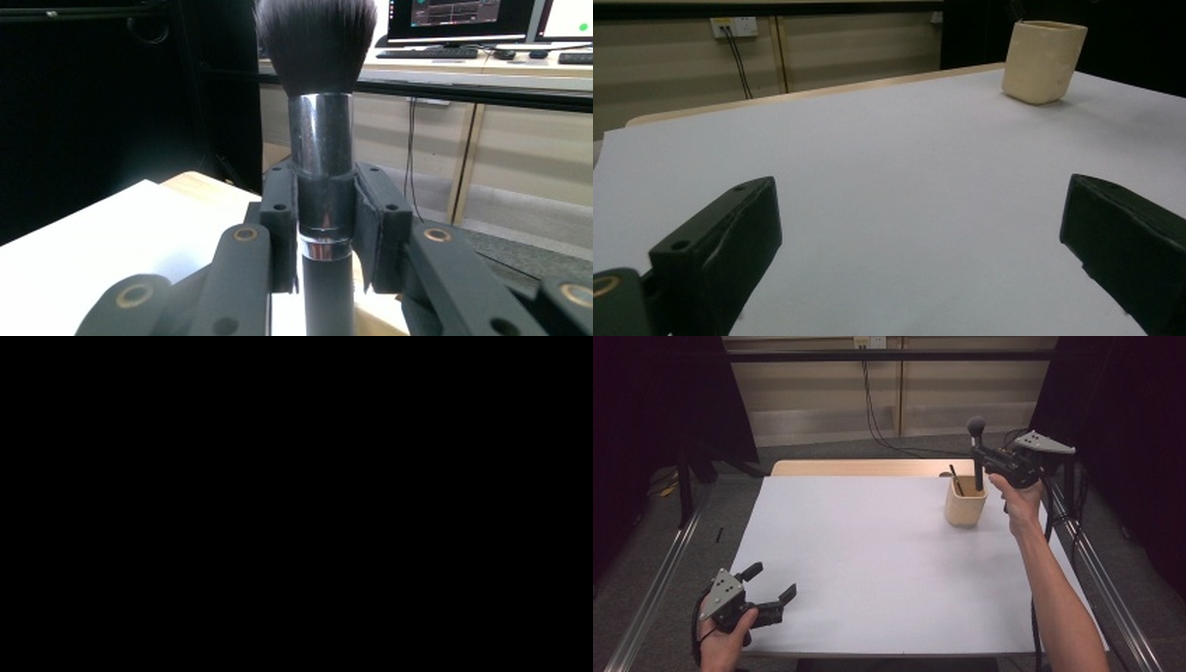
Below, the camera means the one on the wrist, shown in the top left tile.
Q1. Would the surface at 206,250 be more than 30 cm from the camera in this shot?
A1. Yes

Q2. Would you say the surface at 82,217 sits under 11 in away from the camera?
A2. No

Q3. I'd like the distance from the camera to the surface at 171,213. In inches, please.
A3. 20.2

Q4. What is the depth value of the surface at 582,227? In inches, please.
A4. 47.3

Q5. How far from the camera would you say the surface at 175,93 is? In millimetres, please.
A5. 1418

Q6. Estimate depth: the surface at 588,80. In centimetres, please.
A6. 79.5

